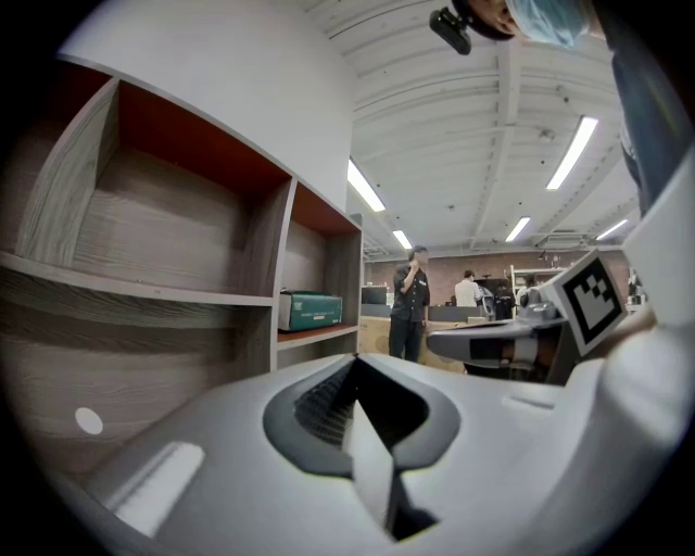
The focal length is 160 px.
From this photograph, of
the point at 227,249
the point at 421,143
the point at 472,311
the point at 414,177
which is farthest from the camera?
the point at 414,177

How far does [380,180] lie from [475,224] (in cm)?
254.4

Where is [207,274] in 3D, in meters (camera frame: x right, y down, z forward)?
(-0.251, -0.004, 0.238)

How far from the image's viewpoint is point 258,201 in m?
0.303

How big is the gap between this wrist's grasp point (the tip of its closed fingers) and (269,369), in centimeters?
17.3

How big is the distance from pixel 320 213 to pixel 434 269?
5019 millimetres

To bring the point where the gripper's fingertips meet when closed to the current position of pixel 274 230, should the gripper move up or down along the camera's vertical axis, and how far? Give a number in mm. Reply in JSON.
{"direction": "up", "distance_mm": 127}

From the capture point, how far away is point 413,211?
3088 mm

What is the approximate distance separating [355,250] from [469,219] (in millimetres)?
3832

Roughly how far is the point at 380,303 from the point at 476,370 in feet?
8.217

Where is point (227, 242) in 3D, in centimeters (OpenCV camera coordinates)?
(-23.5, -6.5, 27.0)

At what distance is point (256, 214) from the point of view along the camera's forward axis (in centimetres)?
29.5

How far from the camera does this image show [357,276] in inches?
17.39

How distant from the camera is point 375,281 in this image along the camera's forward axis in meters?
5.348

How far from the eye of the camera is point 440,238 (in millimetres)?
4104

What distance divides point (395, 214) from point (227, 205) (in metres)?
3.461

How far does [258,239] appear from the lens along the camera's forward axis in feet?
0.879

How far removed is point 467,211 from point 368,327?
2.978 m

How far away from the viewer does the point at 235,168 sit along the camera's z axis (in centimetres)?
21.0

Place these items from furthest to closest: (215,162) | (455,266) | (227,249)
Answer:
1. (455,266)
2. (227,249)
3. (215,162)

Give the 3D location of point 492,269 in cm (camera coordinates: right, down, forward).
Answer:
(403.2, -19.1, 375.5)

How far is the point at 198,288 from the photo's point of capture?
0.222 meters

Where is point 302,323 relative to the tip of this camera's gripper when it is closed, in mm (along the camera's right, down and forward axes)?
(-97, 35, 188)

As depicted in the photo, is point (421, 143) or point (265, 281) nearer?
point (265, 281)

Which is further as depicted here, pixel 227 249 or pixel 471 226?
pixel 471 226

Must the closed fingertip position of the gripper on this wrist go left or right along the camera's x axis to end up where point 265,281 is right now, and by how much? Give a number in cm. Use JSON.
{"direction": "left", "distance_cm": 13.5}

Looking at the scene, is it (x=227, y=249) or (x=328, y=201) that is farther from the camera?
(x=328, y=201)
